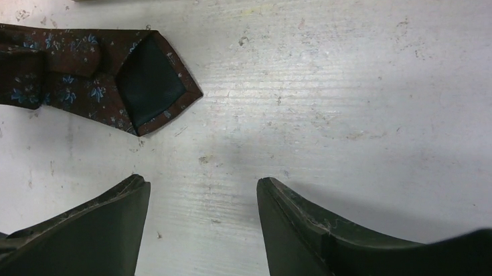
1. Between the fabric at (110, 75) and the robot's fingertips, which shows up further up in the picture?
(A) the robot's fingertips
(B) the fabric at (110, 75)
(B) the fabric at (110, 75)
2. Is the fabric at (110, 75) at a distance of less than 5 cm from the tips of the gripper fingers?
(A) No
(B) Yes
(A) No
